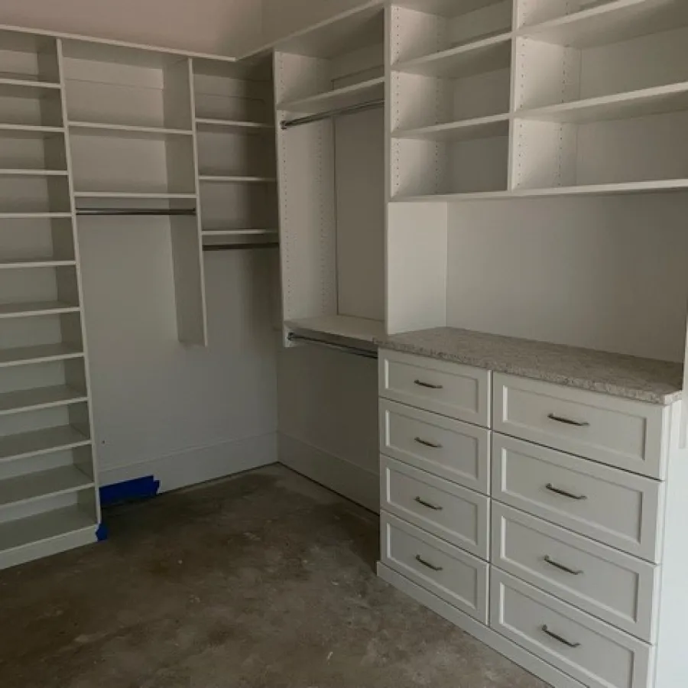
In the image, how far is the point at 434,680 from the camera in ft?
7.94

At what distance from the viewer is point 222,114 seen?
13.0 feet

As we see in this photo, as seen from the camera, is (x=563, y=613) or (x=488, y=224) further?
(x=488, y=224)

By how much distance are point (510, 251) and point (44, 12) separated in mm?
2537

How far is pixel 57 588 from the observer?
10.0 feet

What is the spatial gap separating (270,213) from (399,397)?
1.84 m

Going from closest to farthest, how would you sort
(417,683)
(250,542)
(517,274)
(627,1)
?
(627,1), (417,683), (517,274), (250,542)

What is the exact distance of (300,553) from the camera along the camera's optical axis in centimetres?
334

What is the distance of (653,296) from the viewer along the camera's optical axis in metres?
2.39

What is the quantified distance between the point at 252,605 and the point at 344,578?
428 millimetres

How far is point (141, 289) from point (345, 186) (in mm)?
1265

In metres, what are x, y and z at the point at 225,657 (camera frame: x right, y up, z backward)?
(-0.44, -1.15, -2.57)

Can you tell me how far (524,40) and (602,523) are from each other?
1580mm

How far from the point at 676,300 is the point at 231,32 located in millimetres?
2897

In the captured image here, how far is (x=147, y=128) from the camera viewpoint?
339 centimetres

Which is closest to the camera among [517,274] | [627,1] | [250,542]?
[627,1]

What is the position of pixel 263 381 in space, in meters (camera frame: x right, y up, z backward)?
(-0.51, -0.24, -4.46)

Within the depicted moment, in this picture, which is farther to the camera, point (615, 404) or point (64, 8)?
point (64, 8)

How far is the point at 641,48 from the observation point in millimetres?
2303

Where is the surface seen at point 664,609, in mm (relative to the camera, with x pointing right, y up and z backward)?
(954, -790, -2082)

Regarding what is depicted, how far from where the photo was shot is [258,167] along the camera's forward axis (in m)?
4.16

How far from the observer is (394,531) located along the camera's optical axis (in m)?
3.00
